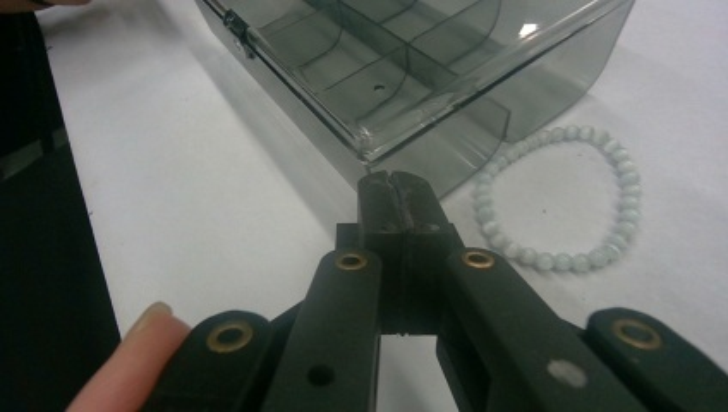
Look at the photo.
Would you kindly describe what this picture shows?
A black gripper points towards a clear plastic compartment box on a white table, with a pale beaded bracelet beside it and a fingertip at the lower left.

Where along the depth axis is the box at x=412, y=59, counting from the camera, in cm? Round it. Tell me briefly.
Around 20 cm.

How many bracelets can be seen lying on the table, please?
One

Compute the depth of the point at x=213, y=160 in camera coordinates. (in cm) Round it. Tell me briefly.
It's 19 cm away.

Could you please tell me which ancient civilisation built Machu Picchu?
Machu Picchu was built by the Inca civilisation.

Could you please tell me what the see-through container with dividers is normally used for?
Storing and sorting small items

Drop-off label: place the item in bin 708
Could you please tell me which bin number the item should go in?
Bin 708

